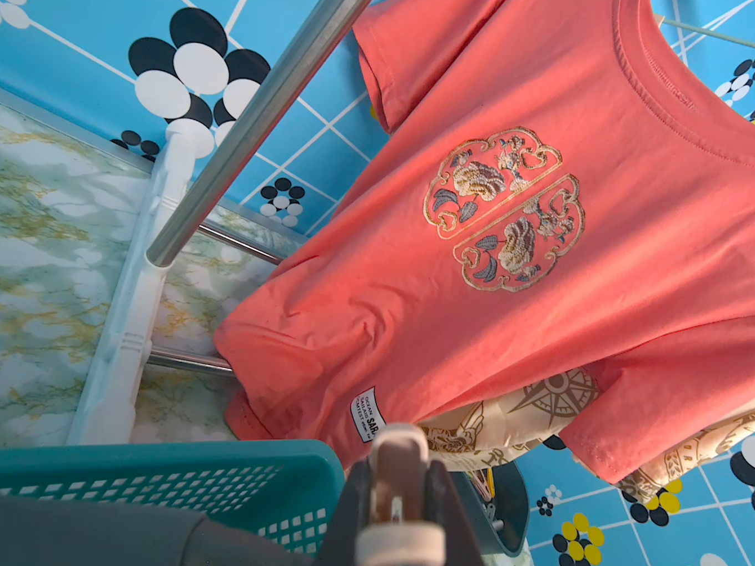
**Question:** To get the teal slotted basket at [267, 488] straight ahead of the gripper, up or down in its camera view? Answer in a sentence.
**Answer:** It has to go down to point at the teal slotted basket.

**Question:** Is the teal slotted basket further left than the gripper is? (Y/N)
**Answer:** Y

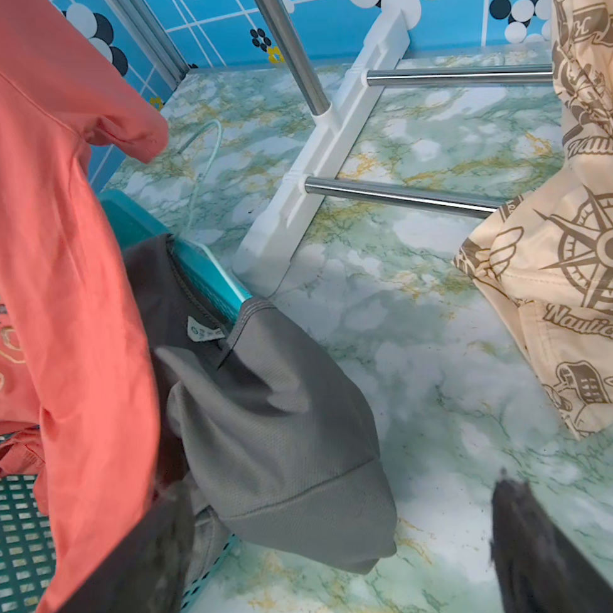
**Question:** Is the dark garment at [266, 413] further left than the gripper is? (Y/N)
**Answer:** Y

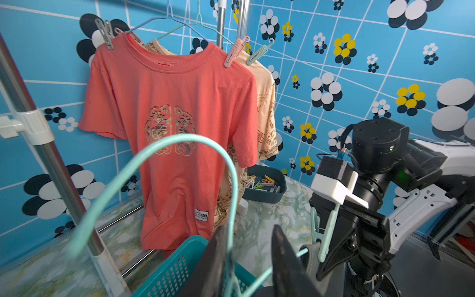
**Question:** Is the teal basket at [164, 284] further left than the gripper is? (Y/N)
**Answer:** Y

